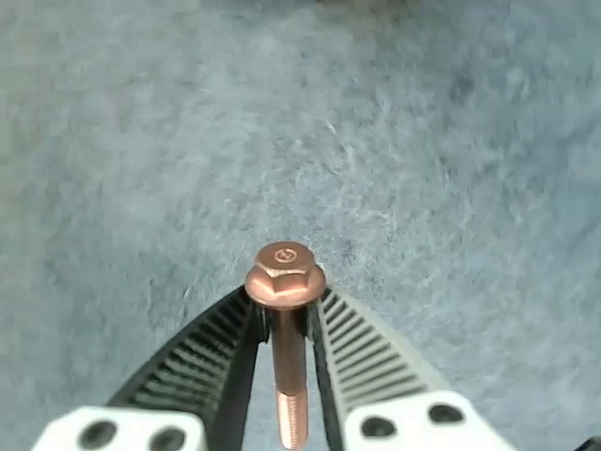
Please determine whether the surface at (x=398, y=147) is closer to the camera than the copper bolt at (x=286, y=274). Reply YES or NO.
=> NO
Depth of the surface at (x=116, y=334) minus depth of the surface at (x=160, y=104)? (Unit: centimetres) Leave out the unit.
=> 3.9
What distance separates the surface at (x=113, y=41) from the camera? (Unit: centimetres) Leave out the unit.
=> 22.8
How far does the surface at (x=192, y=339) lie from the point of view of this shot? (Unit: centimetres) Leave out the unit.
=> 10.0
Please verify whether the lens is less than 10 cm from the surface at (x=269, y=99). Reply YES or NO.
=> NO
